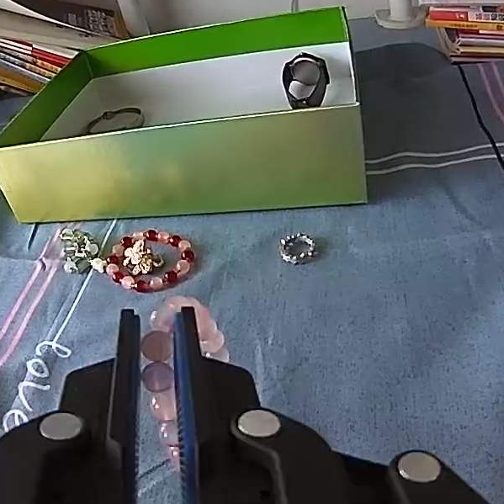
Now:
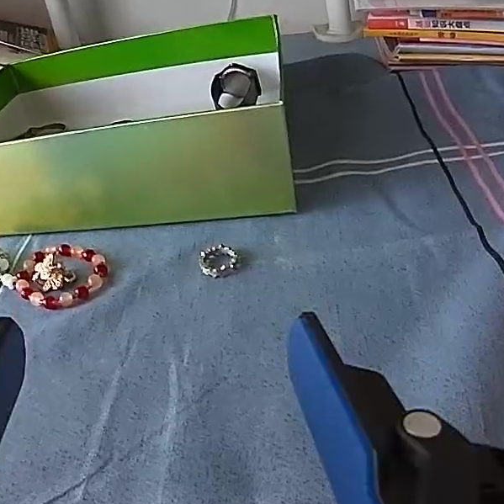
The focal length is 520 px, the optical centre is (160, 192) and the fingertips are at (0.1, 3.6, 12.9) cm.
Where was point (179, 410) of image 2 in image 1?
[266, 387]
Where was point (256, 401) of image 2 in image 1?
[333, 380]
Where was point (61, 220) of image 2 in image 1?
[145, 206]
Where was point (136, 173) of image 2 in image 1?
[218, 165]
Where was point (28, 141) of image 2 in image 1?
[113, 135]
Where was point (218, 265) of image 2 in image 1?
[297, 253]
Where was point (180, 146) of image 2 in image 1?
[259, 141]
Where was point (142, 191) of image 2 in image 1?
[223, 181]
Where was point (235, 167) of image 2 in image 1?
[310, 161]
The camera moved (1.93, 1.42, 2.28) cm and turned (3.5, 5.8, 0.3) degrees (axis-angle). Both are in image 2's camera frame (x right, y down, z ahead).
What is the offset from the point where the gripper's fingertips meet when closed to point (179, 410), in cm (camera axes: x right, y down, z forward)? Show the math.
Match in image 1: (266, 387)
Lens distortion: too large to triangulate
Depth ≈ 20.9 cm
Right of the camera ≈ 0.8 cm
Down from the camera ≈ 9.3 cm
From the fingertips = (right, down, depth) - fingertips = (0.8, 9.3, 20.9) - (0.1, 3.6, 12.9) = (0.7, 5.7, 8.0) cm
Is that point where the fingertips would close? no
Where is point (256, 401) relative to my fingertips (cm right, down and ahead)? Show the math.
Match in image 1: (333, 380)
Lens distortion: too large to triangulate
Depth ≈ 20.4 cm
Right of the camera ≈ 4.1 cm
Down from the camera ≈ 8.8 cm
From the fingertips = (right, down, depth) - fingertips = (4.1, 8.8, 20.4) - (0.1, 3.6, 12.9) = (4.0, 5.2, 7.5) cm
Is that point where the fingertips would close? no
